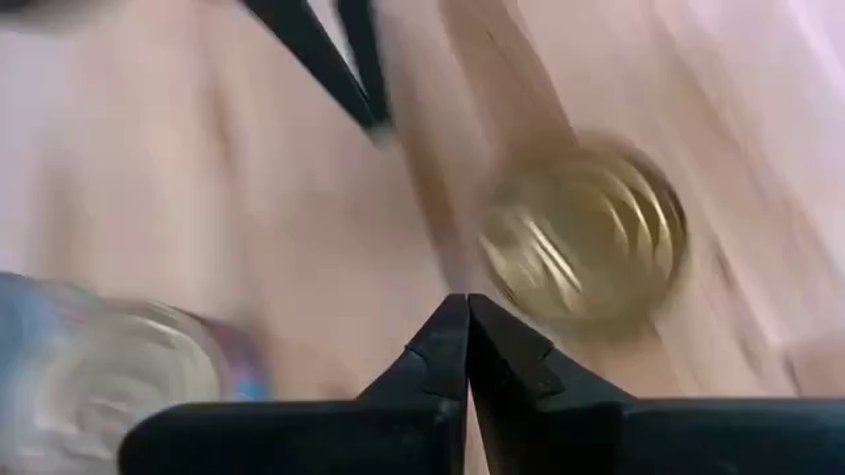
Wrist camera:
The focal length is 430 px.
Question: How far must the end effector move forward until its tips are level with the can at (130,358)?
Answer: Roughly 4.3cm ahead of the tips.

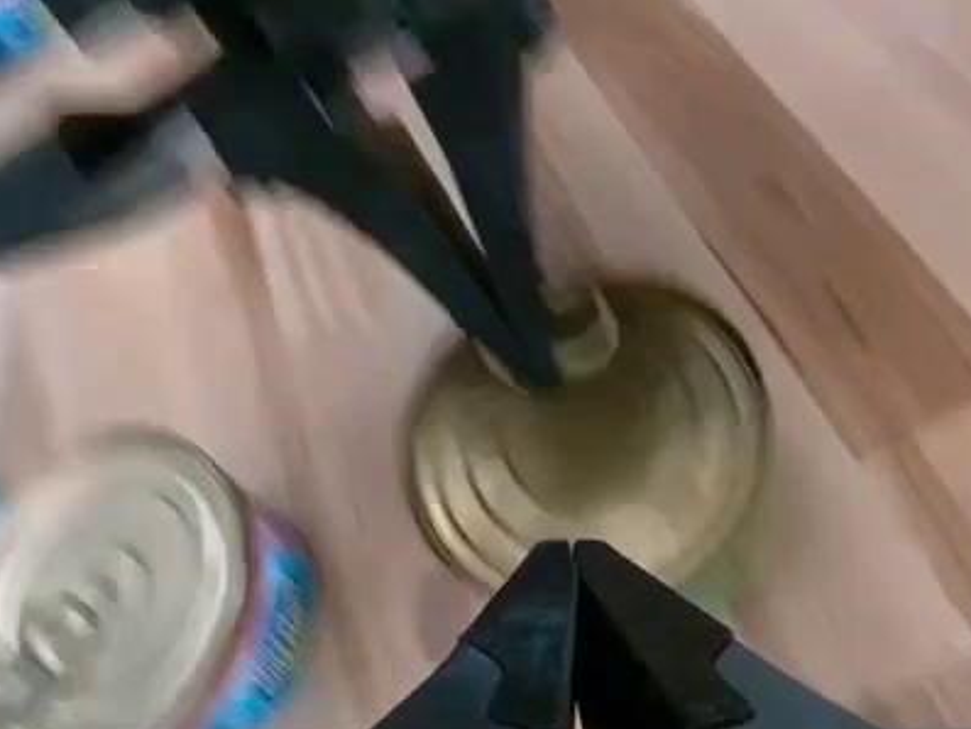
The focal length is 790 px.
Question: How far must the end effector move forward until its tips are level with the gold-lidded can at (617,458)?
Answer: Roughly 7.4cm ahead of the tips.

